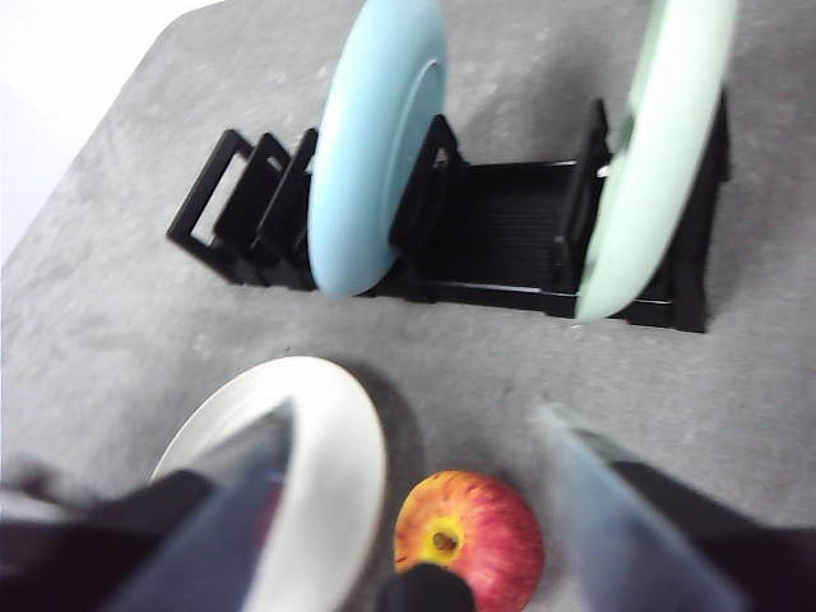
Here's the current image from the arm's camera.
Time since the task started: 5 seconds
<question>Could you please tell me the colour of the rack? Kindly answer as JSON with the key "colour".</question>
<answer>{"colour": "black"}</answer>
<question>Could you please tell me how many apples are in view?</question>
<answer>There is one apple in view.</answer>
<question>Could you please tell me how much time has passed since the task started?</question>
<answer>5 seconds</answer>
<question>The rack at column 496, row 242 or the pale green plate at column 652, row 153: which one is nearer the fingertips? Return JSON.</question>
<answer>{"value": "pale green plate"}</answer>
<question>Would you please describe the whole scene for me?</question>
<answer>A rack on a grey surface holds a light blue plate and a pale green plate standing upright. In front of it are a white plate and a red and yellow apple, with blurry gripper fingers at the bottom of the view.</answer>
